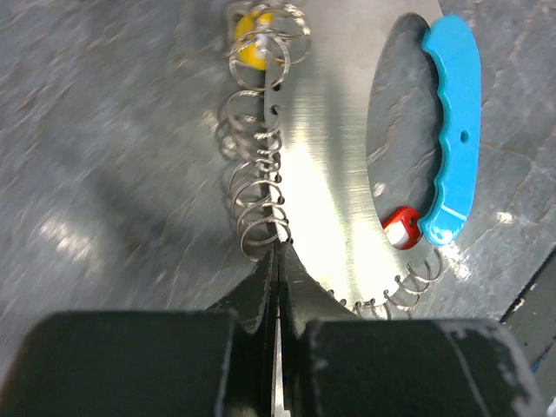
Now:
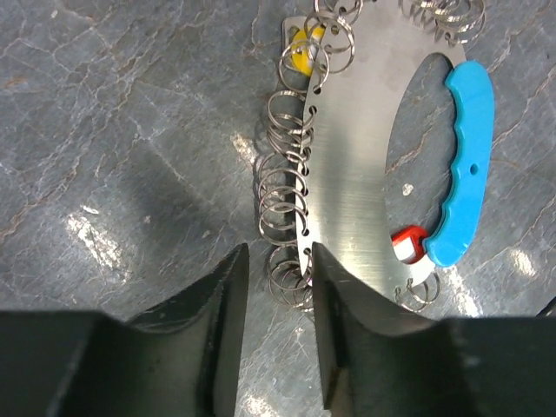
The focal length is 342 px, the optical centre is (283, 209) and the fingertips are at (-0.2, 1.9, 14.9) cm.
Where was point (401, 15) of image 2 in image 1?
out of view
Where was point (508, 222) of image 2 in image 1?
[487, 204]
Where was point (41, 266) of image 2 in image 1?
out of view
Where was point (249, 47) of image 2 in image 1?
[177, 59]
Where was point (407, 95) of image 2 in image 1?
[379, 70]
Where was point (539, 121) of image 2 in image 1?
[510, 94]
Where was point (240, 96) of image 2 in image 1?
[175, 119]
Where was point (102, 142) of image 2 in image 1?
[17, 195]
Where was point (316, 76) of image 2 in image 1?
[273, 69]
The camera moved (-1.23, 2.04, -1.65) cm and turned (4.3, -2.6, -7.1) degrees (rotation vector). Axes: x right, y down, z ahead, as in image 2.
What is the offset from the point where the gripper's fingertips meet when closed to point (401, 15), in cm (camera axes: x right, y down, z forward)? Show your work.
Same point in image 1: out of view, so can't triangulate
Depth ≈ 17.2 cm
Right of the camera ≈ 6.0 cm
Down from the camera ≈ -9.9 cm
Offset = (right, down, depth) − fingertips = (6.0, -9.9, 17.2) − (-0.2, 1.9, 14.9) = (6.2, -11.8, 2.3) cm
Between the fingers? no
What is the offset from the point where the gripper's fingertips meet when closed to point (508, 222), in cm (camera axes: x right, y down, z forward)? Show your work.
Same point in image 1: (487, 204)
Lens distortion: small
Without the rotation = (487, 204) rotated by (-4.3, 2.6, 7.1) degrees = (507, 257)
Shift in y = 257 − 222 = 35 px
Pixels from centre = 257 − 209 = 48 px
Depth = (focal length × move down − pixels from centre × move ahead) ÷ shift = (342 × 2.04 − 48 × (-1.65)) ÷ 35 = (697.68 − (-79.2)) ÷ 35 = 776.88 ÷ 35 = 22.2 cm
Right of the camera ≈ 14.8 cm
Down from the camera ≈ 0.9 cm
Offset = (right, down, depth) − fingertips = (14.8, 0.9, 22.2) − (-0.2, 1.9, 14.9) = (15.0, -1.0, 7.3) cm
Between the fingers? no
